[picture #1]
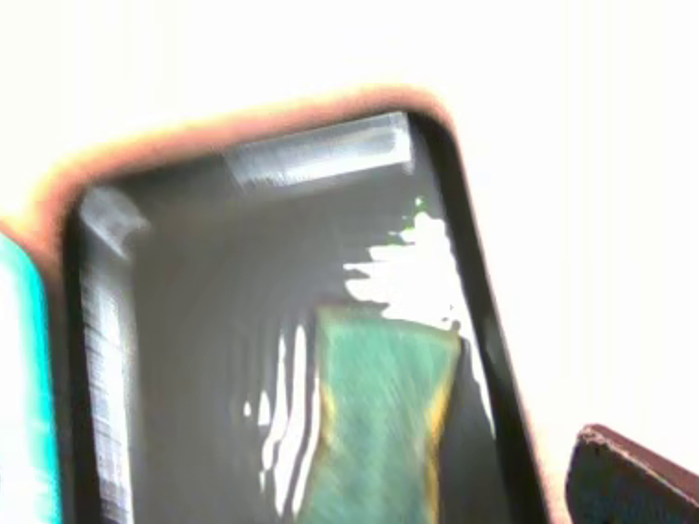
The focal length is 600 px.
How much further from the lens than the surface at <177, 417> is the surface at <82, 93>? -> Depth-wise, the surface at <82, 93> exceeds the surface at <177, 417> by 51 millimeters.
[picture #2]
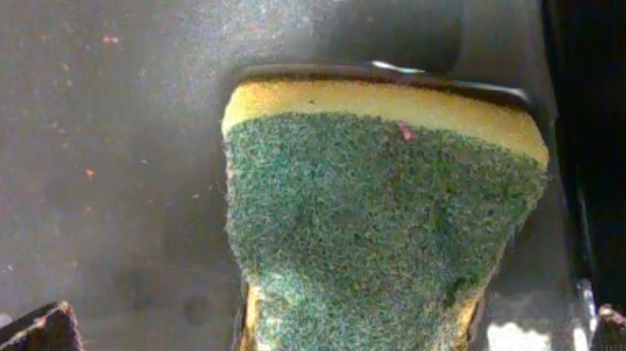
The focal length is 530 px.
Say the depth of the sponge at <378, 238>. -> The sponge at <378, 238> is at a depth of 93 millimeters.
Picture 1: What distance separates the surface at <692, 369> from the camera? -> The surface at <692, 369> sits 260 millimeters from the camera.
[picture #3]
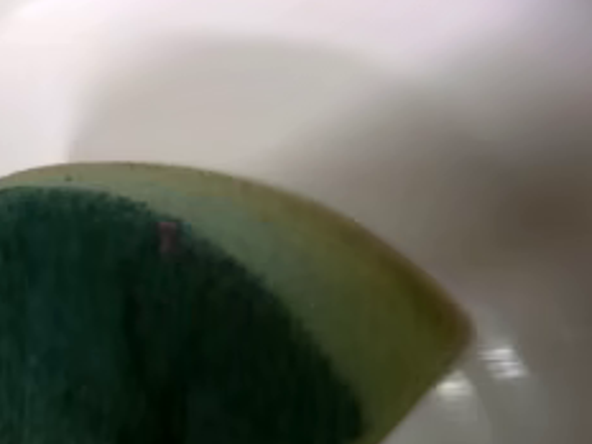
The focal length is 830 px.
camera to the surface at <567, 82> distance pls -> From the lens, the surface at <567, 82> is about 98 millimeters away.
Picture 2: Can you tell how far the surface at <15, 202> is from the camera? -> The distance from the camera to the surface at <15, 202> is 128 millimeters.
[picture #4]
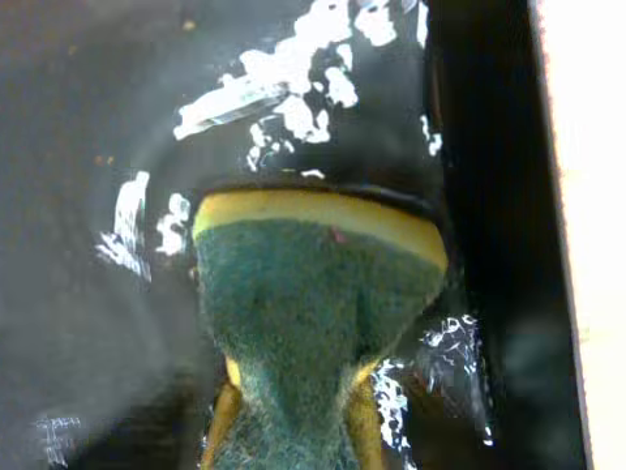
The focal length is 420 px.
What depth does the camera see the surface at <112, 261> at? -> Relative to the camera, the surface at <112, 261> sits at a depth of 117 millimeters.
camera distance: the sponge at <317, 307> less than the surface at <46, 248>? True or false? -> true
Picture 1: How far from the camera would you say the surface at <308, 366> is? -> The surface at <308, 366> has a depth from the camera of 277 millimeters.
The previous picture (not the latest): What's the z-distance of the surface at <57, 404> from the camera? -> Seen from the camera, the surface at <57, 404> lies at a depth of 92 millimeters.
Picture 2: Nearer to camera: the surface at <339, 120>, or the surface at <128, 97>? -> Of the surface at <128, 97> and the surface at <339, 120>, the one nearer the lens is the surface at <339, 120>.
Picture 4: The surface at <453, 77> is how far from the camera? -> Relative to the camera, the surface at <453, 77> sits at a depth of 99 millimeters.
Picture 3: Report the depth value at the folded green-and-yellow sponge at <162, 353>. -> From the look of it, the folded green-and-yellow sponge at <162, 353> is 93 millimeters from the camera.
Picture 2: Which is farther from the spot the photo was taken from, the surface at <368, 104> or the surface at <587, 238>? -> Of the surface at <368, 104> and the surface at <587, 238>, the more distant from the viewpoint is the surface at <587, 238>.
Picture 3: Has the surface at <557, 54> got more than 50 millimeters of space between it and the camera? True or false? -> true
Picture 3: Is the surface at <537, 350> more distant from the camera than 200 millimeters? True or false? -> false
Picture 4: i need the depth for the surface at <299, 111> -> The surface at <299, 111> sits 106 millimeters from the camera.
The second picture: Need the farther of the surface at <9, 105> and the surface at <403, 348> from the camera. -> Of the surface at <9, 105> and the surface at <403, 348>, the camera is farther from the surface at <9, 105>.
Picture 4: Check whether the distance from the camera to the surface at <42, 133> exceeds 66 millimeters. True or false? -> true
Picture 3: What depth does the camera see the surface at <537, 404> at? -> The z-distance from the camera to the surface at <537, 404> is 96 millimeters.
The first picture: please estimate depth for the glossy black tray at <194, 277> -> The depth at the glossy black tray at <194, 277> is 293 millimeters.
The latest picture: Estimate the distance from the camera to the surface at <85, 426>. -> The camera's distance to the surface at <85, 426> comes out to 129 millimeters.
